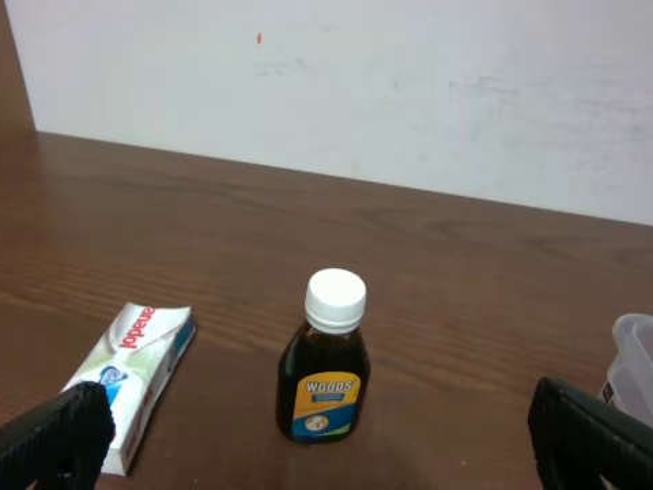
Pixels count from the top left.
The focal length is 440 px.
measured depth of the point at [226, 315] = 14.0 inches
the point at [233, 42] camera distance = 21.5 inches
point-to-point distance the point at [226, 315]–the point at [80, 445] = 10.9 inches
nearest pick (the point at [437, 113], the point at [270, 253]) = the point at [270, 253]
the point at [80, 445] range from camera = 3.2 inches
